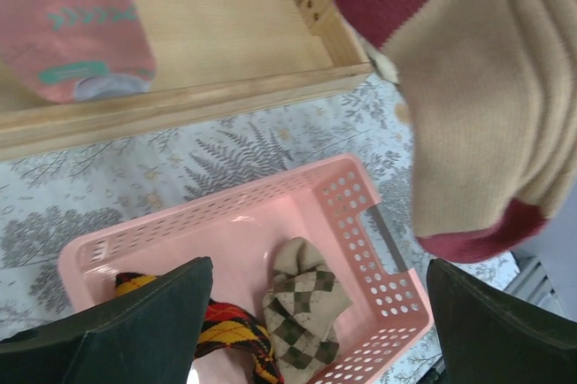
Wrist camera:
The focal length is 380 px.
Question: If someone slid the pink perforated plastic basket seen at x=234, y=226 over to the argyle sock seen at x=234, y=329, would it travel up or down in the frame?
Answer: down

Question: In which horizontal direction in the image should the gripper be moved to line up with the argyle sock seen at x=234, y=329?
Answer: left

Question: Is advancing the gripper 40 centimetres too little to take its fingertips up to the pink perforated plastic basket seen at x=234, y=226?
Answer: nope

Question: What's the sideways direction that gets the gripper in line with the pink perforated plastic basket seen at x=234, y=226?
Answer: left

